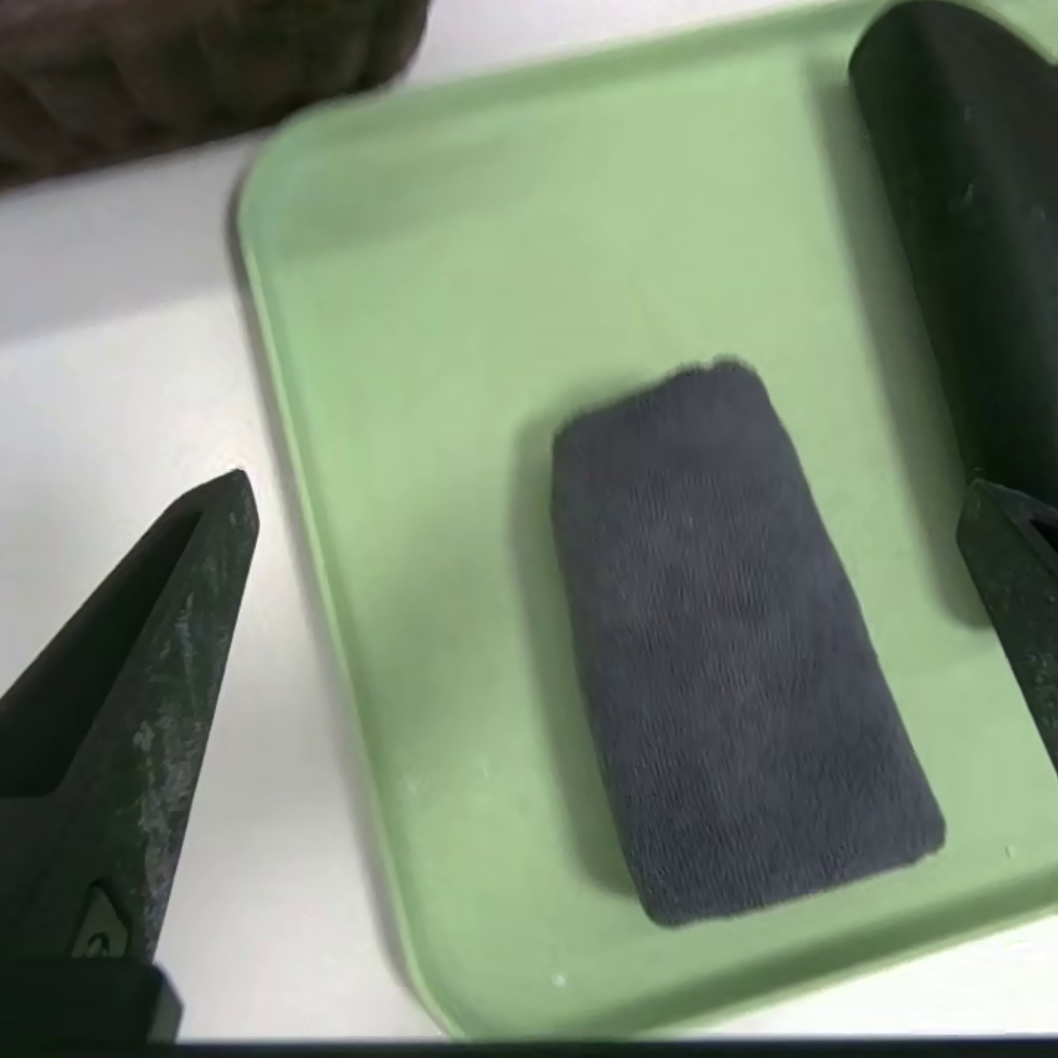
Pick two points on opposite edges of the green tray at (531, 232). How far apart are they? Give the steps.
Real span ≈ 27.0 cm
Opposite edges: (546, 67), (771, 997)
Span in the image = sqrt((771 - 546)^2 + (997 - 67)^2) = 957 px
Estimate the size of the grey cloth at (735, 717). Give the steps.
Real span ≈ 11.9 cm
Opposite edges: (612, 404), (805, 894)
Span in the image = sqrt((805 - 612)^2 + (894 - 404)^2) = 527 px
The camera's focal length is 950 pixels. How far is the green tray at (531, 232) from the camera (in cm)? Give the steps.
Distance = focal length * real span / span in the image = 950 * 27.0 / 957 = 26.8 cm
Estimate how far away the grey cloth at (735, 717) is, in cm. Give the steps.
Distance = focal length * real span / span in the image = 950 * 11.9 / 527 = 21.5 cm
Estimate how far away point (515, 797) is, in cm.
24.7
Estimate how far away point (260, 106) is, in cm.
27.1
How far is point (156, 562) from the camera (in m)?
0.100
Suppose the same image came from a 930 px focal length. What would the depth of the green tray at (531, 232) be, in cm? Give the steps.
Distance = focal length * real span / span in the image = 930 * 27.0 / 957 = 26.2 cm
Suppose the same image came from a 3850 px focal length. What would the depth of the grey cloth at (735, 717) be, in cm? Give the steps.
Distance = focal length * real span / span in the image = 3850 * 11.9 / 527 = 86.9 cm
